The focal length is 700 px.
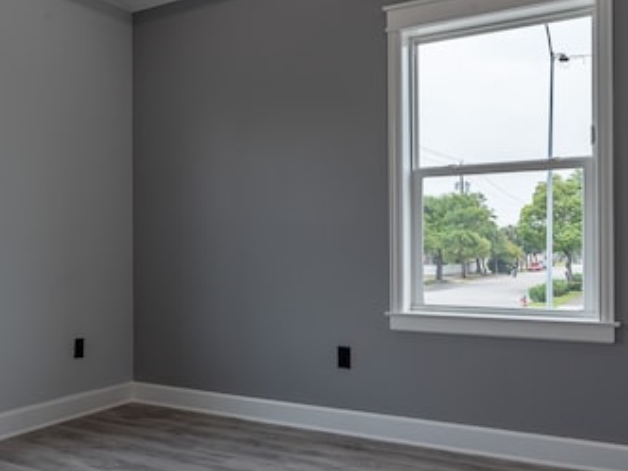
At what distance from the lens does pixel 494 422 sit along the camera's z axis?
3430 mm

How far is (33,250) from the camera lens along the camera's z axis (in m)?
3.76

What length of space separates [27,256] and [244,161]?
1350 millimetres

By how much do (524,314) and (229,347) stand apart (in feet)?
5.47

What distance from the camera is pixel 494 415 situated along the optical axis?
3433mm

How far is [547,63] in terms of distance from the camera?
3.43 metres

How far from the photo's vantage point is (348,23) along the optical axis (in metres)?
3.79

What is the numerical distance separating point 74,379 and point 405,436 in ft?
6.34

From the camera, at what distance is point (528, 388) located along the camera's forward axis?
3.36 m

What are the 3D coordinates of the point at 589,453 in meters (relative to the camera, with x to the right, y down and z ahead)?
(1.20, 0.96, 3.23)

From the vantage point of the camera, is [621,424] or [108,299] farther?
[108,299]

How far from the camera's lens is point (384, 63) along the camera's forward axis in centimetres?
369

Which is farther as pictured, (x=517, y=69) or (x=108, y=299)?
(x=108, y=299)

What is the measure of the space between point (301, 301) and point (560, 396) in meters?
1.38

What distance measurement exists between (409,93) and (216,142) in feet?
3.91

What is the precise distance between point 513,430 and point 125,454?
1.84m

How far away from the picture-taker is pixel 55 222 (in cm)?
391

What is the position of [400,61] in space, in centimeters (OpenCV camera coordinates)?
(43, -88, 366)

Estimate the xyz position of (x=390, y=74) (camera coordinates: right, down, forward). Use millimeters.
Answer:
(382, -822, 3670)

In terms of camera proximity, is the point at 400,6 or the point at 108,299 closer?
the point at 400,6

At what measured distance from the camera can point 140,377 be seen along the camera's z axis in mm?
4424
